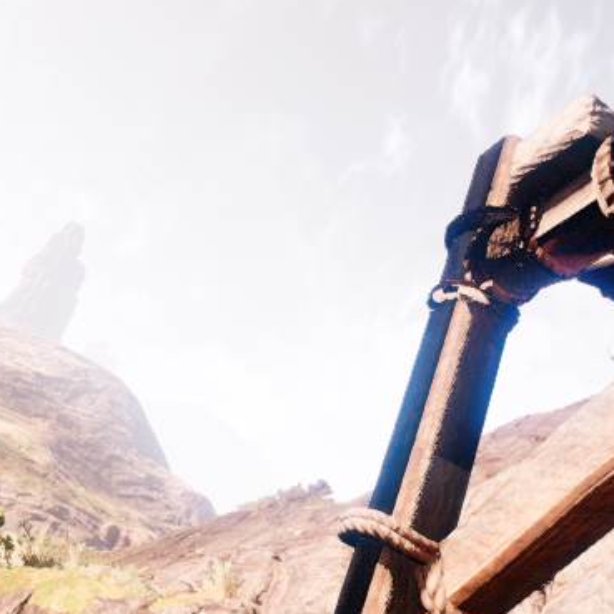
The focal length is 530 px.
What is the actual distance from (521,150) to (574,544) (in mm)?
1200

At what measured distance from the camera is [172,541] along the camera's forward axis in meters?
9.42

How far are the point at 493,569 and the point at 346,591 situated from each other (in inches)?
19.4

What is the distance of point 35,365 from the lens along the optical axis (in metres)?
68.5

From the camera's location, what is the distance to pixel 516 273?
71.4 inches

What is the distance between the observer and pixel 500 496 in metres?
1.48

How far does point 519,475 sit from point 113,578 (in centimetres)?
453

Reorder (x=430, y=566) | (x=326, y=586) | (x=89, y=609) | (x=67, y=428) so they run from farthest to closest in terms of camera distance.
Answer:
(x=67, y=428) > (x=326, y=586) > (x=89, y=609) > (x=430, y=566)

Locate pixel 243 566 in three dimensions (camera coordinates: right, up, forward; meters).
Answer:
(-0.68, -2.79, 5.38)

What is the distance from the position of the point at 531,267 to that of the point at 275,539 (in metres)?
5.70

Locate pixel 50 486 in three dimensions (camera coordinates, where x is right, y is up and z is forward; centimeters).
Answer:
(-1892, -1339, 3761)

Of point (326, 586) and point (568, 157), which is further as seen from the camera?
point (326, 586)

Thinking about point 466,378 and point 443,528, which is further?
point 466,378

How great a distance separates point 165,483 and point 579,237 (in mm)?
68415

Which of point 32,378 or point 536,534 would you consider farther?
point 32,378

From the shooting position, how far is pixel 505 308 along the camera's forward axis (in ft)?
6.19

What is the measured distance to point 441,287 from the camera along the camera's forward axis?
1981mm

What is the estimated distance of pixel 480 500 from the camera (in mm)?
5429

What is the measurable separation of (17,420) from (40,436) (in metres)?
2.89

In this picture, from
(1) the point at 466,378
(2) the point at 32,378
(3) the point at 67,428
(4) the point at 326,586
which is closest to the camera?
(1) the point at 466,378

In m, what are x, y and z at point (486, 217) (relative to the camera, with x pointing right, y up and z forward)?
(0.65, 0.31, 2.00)

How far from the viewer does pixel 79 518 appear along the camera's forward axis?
36.2 m

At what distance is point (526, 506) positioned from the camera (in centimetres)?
138
